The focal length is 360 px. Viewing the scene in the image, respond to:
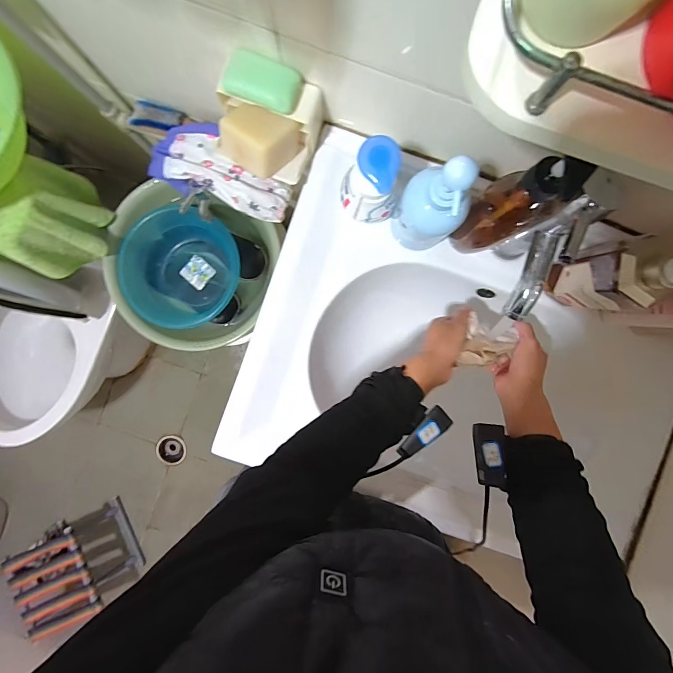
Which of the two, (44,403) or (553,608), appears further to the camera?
(44,403)

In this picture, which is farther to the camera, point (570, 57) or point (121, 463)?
point (121, 463)

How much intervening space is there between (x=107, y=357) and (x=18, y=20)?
750 mm

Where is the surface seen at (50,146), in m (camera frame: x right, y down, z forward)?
(-0.810, -0.539, 1.025)

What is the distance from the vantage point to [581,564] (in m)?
0.336

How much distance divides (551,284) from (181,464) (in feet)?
4.500

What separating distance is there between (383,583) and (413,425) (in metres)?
0.219

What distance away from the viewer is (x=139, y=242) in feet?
2.433

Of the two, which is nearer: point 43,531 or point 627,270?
point 627,270

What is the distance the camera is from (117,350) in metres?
1.288

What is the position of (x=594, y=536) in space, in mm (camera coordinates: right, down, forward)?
(249, 194, 349)

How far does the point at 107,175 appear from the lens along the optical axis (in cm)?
120.2

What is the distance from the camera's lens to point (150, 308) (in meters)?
0.747

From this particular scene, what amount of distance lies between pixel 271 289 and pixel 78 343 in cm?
70.2

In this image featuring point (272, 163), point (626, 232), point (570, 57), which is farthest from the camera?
point (626, 232)

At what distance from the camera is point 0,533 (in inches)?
53.37

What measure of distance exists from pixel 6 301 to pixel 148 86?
0.447m

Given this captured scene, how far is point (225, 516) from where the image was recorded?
26.0 centimetres

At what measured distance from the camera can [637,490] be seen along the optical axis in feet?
1.730

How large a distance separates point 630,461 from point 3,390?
1506 mm

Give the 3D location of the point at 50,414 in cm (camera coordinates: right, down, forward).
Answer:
(-76.3, 20.9, 96.5)

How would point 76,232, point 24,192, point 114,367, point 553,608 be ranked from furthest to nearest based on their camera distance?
point 114,367
point 76,232
point 24,192
point 553,608

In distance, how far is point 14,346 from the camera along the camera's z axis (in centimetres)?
107.1
